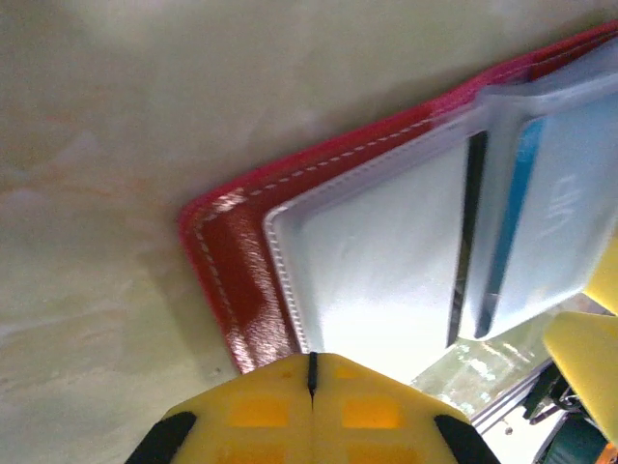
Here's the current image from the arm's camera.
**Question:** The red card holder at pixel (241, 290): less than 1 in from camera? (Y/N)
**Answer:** N

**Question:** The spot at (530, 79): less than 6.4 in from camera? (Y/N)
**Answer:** Y

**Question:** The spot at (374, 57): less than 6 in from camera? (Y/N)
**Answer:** Y

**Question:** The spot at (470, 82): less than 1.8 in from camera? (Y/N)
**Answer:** N

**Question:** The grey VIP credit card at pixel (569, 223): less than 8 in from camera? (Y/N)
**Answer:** Y

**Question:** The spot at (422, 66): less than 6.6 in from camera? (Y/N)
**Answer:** Y

